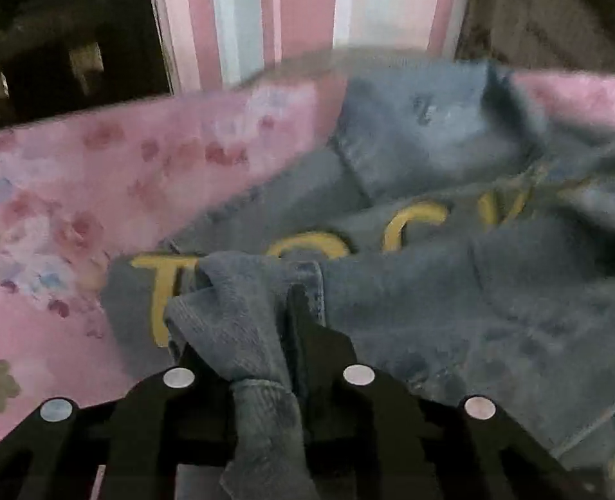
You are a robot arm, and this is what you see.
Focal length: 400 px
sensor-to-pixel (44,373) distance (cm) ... 16.6
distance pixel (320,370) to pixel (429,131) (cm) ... 22.5
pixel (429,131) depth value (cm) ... 26.6
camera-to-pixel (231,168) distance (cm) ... 25.5
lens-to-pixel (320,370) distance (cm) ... 9.0
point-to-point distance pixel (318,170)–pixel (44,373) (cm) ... 19.3
